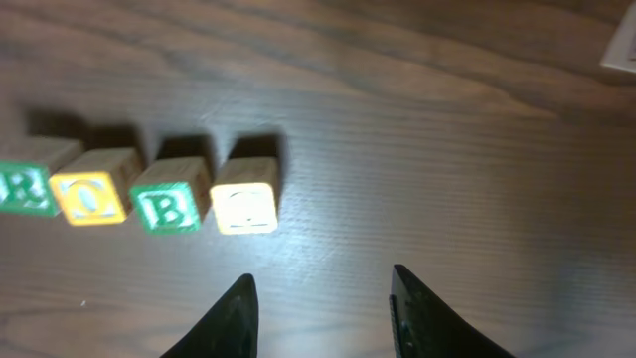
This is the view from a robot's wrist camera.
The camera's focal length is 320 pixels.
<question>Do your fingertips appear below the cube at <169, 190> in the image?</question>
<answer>Yes</answer>
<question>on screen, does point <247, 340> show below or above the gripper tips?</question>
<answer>Below</answer>
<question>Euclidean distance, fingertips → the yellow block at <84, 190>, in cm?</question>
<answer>13.4 centimeters</answer>
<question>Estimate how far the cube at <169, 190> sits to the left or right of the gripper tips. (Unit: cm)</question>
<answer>Left by 7.2 centimeters</answer>
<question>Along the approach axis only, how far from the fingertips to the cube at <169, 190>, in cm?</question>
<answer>7.0 centimeters</answer>
